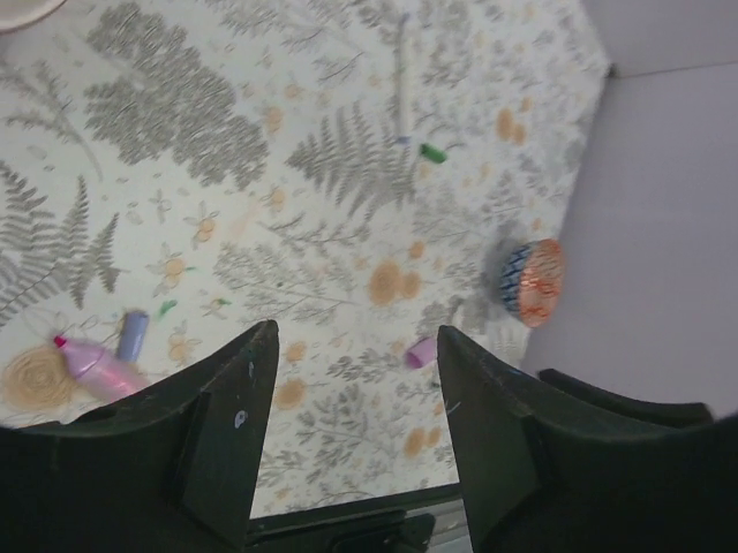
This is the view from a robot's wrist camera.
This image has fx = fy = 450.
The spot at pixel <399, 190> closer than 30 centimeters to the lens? no
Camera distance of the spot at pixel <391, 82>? The depth is 40.8 centimeters.
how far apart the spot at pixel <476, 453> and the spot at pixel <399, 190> Looks like 36.6 centimeters.
